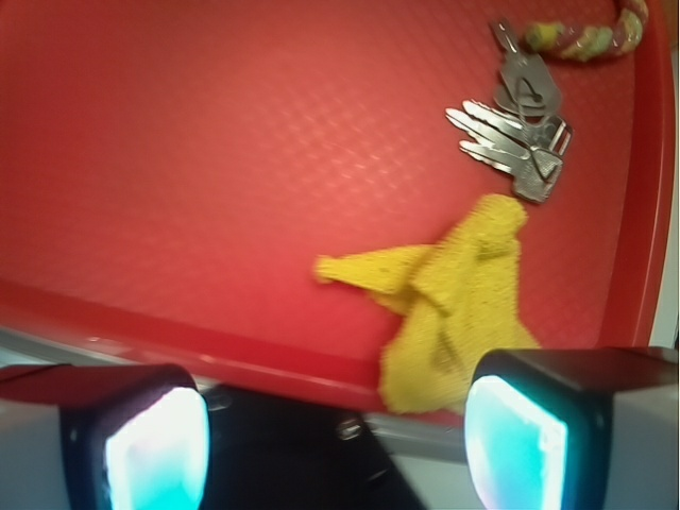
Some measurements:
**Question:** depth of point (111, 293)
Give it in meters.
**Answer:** About 0.162 meters.

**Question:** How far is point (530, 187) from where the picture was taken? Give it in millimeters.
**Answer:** About 168 millimeters.

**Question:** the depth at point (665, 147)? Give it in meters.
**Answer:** About 0.156 meters.

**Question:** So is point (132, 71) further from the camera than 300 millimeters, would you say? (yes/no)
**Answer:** No.

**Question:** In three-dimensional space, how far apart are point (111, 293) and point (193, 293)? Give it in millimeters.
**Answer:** About 40 millimeters.

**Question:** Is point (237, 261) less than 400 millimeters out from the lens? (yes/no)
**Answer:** Yes.

